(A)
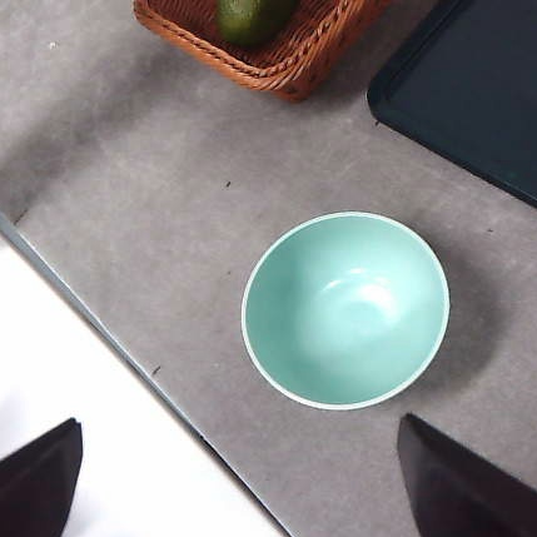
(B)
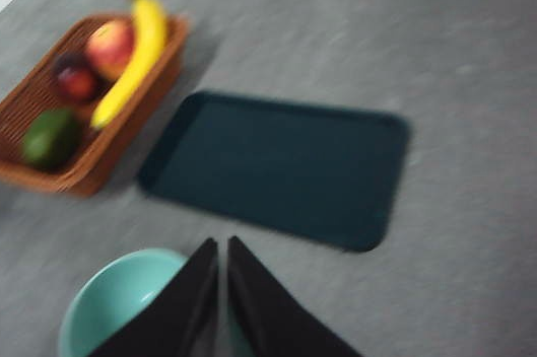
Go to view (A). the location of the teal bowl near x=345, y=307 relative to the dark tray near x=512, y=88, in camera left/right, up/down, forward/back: 11.4 centimetres left, 14.9 centimetres down and 1.0 centimetres back
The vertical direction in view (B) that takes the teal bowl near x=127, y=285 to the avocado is up.
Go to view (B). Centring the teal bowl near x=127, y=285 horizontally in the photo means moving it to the right.
